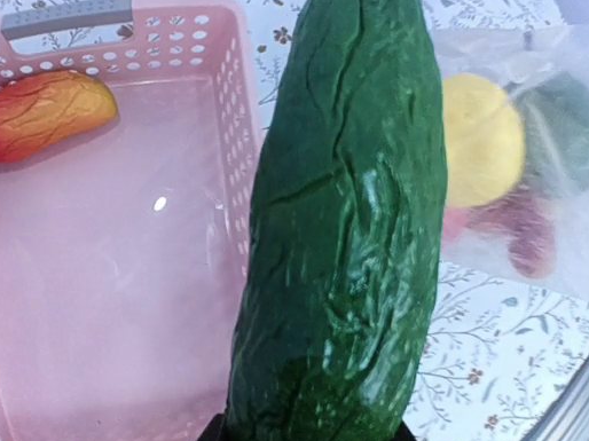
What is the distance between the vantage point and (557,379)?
35.7cm

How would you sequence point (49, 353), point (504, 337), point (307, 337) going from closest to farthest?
point (307, 337) → point (49, 353) → point (504, 337)

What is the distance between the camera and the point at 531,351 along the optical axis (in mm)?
346

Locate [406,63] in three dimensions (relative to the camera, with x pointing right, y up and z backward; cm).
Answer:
(2.0, 2.8, -6.4)

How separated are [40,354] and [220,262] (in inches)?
5.67

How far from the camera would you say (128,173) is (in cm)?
25.1

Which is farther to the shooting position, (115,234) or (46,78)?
(115,234)

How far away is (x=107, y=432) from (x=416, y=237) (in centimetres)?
26.1

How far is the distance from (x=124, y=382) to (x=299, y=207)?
9.12 inches

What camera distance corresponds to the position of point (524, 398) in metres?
0.337

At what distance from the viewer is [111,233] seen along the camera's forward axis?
243 mm

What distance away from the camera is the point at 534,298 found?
354 millimetres

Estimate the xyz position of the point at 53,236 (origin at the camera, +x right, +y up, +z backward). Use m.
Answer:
(-0.163, -0.010, -0.230)

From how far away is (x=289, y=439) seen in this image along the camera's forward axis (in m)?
0.062

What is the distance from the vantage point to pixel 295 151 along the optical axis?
2.60 inches

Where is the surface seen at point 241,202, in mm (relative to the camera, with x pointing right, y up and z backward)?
(-37, 13, -267)

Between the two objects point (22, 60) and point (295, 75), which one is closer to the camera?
point (295, 75)

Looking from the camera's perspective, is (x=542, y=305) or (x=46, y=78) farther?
(x=542, y=305)

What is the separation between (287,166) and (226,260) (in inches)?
8.11

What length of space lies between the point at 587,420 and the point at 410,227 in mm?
553

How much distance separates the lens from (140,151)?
255 mm

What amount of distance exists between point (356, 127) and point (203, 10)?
18.4 centimetres

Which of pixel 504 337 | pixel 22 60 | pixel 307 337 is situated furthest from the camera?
pixel 504 337
